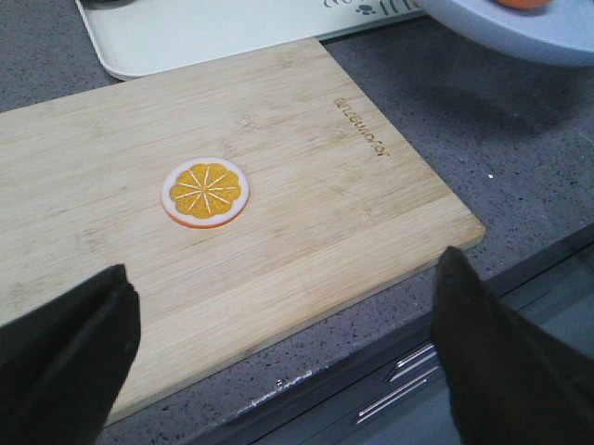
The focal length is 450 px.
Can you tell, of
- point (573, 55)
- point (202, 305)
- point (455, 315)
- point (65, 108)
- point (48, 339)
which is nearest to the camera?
point (48, 339)

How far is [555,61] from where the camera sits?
0.294 metres

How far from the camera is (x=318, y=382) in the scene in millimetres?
265

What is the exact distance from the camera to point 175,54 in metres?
0.412

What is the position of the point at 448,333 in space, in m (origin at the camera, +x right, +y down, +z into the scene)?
(0.032, 0.028, 0.098)

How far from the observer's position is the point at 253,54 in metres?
0.400

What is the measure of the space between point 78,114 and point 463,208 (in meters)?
0.286

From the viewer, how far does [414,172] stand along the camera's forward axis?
32.8cm

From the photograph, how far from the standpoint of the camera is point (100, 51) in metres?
0.395

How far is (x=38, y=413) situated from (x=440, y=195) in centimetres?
28.8

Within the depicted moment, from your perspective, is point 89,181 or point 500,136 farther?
point 500,136

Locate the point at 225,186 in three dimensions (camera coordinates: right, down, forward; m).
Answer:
(-0.048, -0.010, 0.306)

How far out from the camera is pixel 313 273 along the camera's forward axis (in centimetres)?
27.7

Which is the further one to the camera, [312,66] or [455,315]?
[312,66]

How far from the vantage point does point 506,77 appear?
427mm

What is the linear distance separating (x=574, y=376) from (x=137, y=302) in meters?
0.085

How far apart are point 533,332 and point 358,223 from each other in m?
0.223

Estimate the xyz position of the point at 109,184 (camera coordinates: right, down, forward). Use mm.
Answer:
(-125, -11, 304)

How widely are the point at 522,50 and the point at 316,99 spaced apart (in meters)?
0.150

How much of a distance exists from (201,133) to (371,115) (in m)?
0.133

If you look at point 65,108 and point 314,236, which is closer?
point 314,236

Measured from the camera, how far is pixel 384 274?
281 mm

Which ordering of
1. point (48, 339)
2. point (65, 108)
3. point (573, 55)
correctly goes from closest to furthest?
point (48, 339) < point (573, 55) < point (65, 108)
